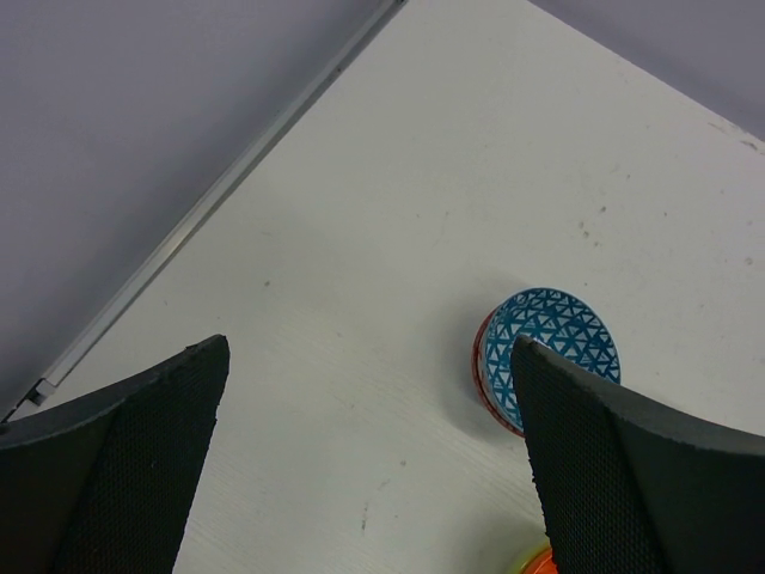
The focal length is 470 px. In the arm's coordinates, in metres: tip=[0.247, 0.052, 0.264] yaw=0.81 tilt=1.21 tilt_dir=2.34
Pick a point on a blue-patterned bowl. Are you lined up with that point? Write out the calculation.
Blue-patterned bowl: at (548, 316)
Spot straight below the gripper: (341, 429)
Gap right in the image ≈ 0.168 m
Gap up in the image ≈ 0.089 m
Image right, in the arm's axes = (cos(yaw), sin(yaw)) = (cos(0.81), sin(0.81)) = (0.689, 0.724)
Image up, in the arm's axes = (-sin(yaw), cos(yaw)) = (-0.724, 0.689)
Move = gap right · image right + gap up · image up = 0.168 · (0.689, 0.724) + 0.089 · (-0.724, 0.689) = (0.051, 0.183) m
Target = tip + move = (0.247, 0.052) + (0.051, 0.183) = (0.298, 0.235) m
Length of the move = √(0.051² + 0.183²) = 0.190 m
Lined up (within 0.02 m)? 0.190 ≥ 0.02, so no
